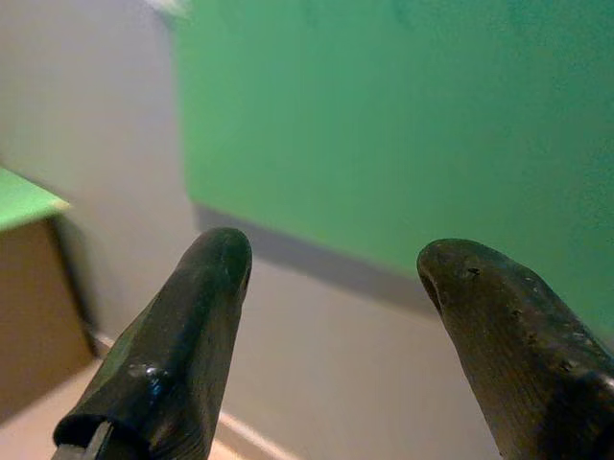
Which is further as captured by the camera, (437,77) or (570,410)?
(437,77)

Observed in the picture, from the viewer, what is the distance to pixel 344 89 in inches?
14.01

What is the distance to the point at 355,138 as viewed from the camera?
37.1 cm

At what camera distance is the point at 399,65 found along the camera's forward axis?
325 mm

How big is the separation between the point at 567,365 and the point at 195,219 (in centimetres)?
54.1

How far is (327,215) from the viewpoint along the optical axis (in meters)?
0.423

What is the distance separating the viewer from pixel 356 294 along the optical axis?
1.519 feet

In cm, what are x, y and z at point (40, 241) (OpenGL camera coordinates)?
(-56.6, -3.2, -82.1)

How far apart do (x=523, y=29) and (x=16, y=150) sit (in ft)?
3.008

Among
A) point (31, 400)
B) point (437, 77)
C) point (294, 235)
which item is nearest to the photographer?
point (437, 77)

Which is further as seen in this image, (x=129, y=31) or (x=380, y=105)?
(x=129, y=31)

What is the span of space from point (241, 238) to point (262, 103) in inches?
13.31

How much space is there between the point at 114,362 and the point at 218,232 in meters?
0.040

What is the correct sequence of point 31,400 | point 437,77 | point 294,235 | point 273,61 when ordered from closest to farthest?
1. point 437,77
2. point 273,61
3. point 294,235
4. point 31,400

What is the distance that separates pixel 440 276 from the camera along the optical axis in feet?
0.290

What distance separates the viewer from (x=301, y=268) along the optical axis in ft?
1.611

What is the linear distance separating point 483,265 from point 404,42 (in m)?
0.287

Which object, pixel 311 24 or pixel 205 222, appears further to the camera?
pixel 205 222

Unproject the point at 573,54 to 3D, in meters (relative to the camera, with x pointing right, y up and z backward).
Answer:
(0.184, 0.119, -0.268)

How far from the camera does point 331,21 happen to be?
13.24 inches

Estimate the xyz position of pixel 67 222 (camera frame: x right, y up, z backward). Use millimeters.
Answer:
(-499, 7, -805)

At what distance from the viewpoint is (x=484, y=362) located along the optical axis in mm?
74

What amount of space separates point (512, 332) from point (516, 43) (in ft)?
0.943
